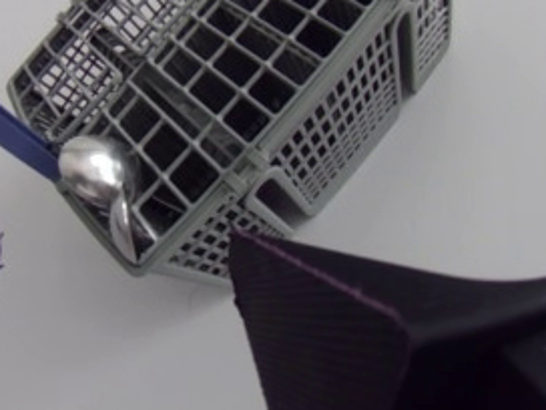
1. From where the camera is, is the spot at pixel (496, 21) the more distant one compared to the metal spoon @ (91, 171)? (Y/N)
Y
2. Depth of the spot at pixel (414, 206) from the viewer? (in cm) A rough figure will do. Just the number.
26
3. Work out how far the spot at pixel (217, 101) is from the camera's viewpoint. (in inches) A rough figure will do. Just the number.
7
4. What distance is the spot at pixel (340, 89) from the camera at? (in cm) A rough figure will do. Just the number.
19
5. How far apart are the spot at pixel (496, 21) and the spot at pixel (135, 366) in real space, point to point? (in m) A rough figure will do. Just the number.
0.33
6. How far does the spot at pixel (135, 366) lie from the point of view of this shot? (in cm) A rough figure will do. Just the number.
28
